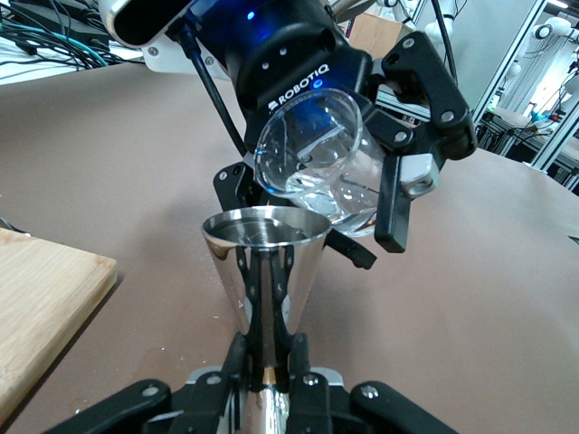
camera distance: the surface at x=49, y=406 less than the surface at x=323, y=296? Answer yes or no.
Answer: yes
Give me the direct distance from the surface at x=88, y=308 to the surface at x=49, y=406.
Answer: 2.2 inches
Tell me which of the surface at x=280, y=249 and the surface at x=226, y=66 is more distant from the lens.
Answer: the surface at x=226, y=66
Depth reading at the surface at x=403, y=169?
Answer: 6.8 inches
